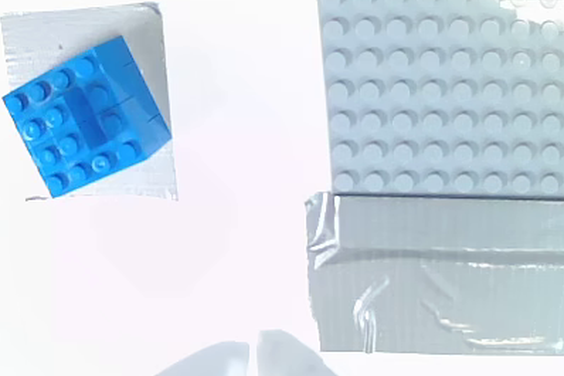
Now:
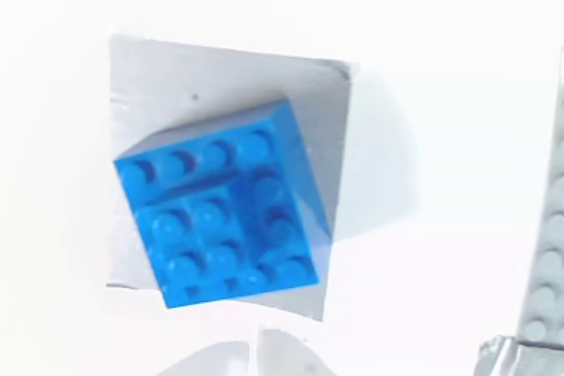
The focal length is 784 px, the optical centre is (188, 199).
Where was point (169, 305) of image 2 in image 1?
[53, 195]
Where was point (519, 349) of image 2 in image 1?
[336, 200]
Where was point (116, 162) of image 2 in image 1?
[4, 98]
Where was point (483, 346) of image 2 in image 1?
[307, 202]
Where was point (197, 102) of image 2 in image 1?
[62, 50]
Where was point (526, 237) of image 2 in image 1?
[317, 107]
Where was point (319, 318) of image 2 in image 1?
[175, 197]
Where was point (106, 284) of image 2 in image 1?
[25, 199]
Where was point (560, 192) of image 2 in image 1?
[335, 65]
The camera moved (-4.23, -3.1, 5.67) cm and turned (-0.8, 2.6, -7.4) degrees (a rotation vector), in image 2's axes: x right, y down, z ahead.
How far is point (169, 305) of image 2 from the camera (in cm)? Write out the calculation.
Same point in image 1: (53, 195)
Lens distortion: small
Without the rotation = (53, 195) rotated by (0.8, -2.6, 7.4) degrees = (18, 164)
Shift in x = 18 − 169 = -151 px
Pixels from centre = 18 − 188 = -170 px
Depth = (focal length × move right − pixels from centre × move ahead) / shift = (784 × (-4.23) − (-170) × 5.67) / (-151) = (-3316.32 − (-963.9)) / (-151) = -2352.42 / (-151) = 15.6 cm
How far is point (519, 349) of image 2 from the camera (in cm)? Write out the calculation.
Same point in image 1: (336, 200)
Lens distortion: too large to triangulate
Depth by eye ≈ 15.4 cm
